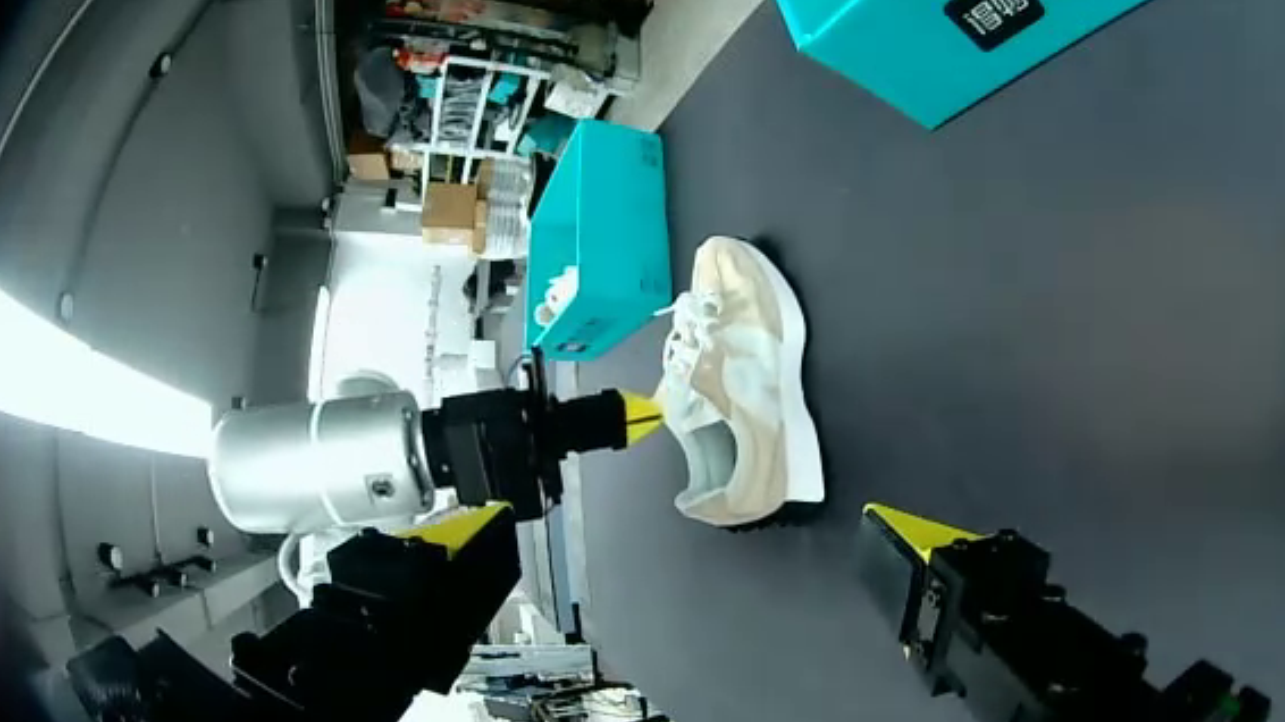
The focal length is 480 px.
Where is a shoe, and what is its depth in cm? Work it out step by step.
Pixel: (732, 393)
Endpoints: (660, 389), (800, 372)
Span in pixels = √((800 - 660)² + (389 - 372)²) = 141 px
True span ≈ 12.4 cm
Distance from the camera = focal length · true span / span in pixels = 480 · 12.4 / 141 = 42.2 cm
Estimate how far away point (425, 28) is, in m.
2.351
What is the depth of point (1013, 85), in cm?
24.2
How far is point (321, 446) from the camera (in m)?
0.253
